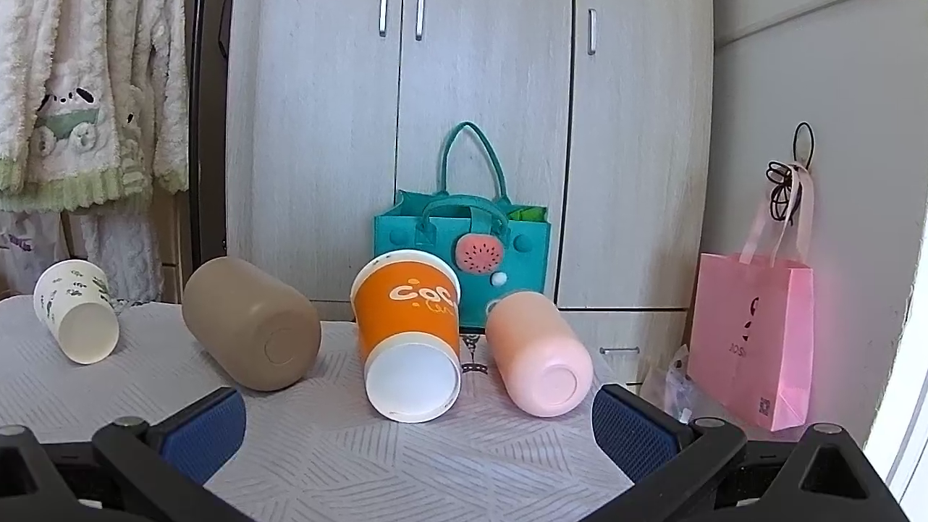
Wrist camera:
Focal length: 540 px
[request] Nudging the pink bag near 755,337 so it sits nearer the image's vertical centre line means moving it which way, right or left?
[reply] left
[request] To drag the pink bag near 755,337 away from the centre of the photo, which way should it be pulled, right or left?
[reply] right
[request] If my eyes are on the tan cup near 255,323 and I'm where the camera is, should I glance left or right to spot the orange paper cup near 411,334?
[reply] right
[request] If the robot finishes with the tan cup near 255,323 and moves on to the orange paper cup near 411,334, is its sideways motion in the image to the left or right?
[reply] right
